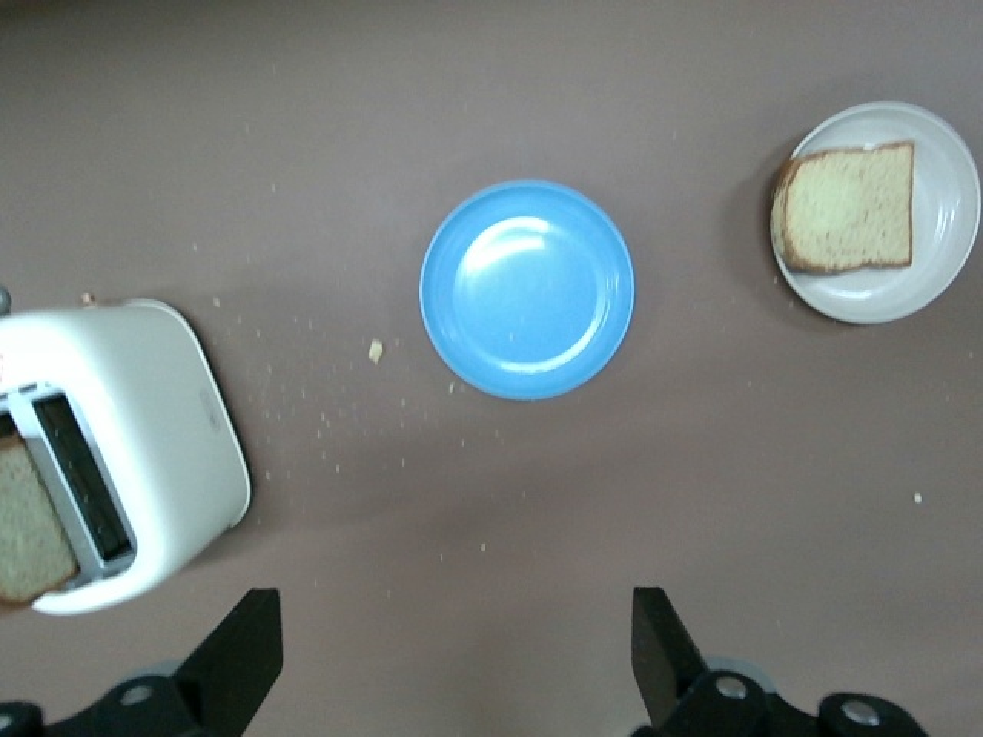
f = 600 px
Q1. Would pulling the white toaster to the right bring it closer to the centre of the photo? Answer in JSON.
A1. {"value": "yes"}

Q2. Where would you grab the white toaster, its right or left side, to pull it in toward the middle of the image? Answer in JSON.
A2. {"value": "right"}

